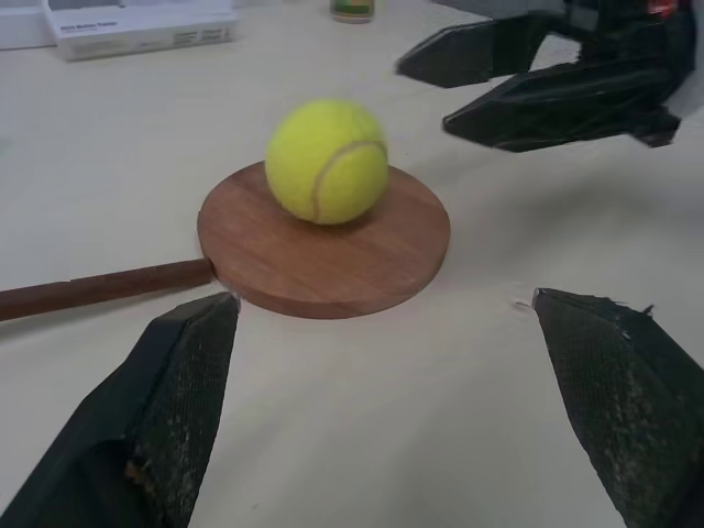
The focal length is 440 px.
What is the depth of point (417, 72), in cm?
22.9
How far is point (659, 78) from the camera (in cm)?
16.6
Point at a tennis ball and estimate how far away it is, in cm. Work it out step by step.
Pixel: (327, 161)
Opposite edges: (326, 99), (326, 223)
Size in pixels = 223 - 99 = 124 px
True size ≈ 6.2 cm
Distance = focal length × true size / size in pixels = 440 × 6.2 / 124 = 22.0 cm
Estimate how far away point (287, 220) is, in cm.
24.2
